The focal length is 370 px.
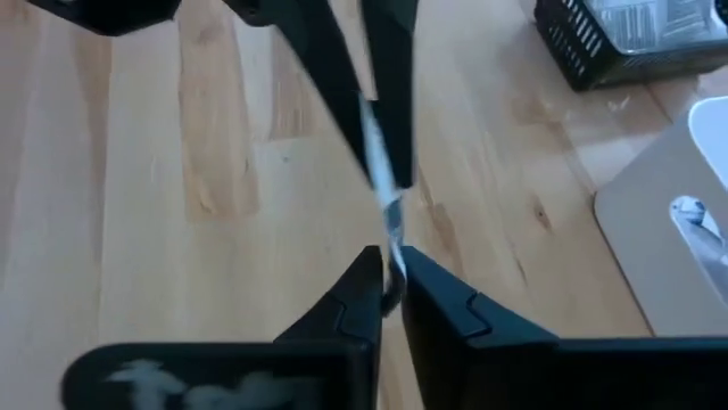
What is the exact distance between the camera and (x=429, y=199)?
23.3cm

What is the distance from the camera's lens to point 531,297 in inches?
8.39

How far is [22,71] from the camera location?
0.798 feet

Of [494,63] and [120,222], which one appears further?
[494,63]

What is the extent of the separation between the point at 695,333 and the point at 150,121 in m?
0.330

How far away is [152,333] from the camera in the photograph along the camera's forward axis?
7.31 inches

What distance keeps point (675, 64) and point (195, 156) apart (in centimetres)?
34.2

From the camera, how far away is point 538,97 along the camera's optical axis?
0.912ft

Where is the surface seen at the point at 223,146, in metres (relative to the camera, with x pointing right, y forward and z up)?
(-0.088, 0.234, 0.037)

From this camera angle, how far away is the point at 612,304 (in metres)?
0.216

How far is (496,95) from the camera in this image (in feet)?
0.900

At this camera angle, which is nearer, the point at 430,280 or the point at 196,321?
the point at 430,280

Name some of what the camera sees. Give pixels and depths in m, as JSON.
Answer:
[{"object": "packet", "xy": [379, 148], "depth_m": 0.094}]

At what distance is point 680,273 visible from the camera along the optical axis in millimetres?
186

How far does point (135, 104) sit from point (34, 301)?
129 mm

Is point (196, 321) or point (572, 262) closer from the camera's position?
point (196, 321)

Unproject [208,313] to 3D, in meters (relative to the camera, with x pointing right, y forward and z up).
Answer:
(-0.080, 0.192, -0.057)

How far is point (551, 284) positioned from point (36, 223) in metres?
0.293
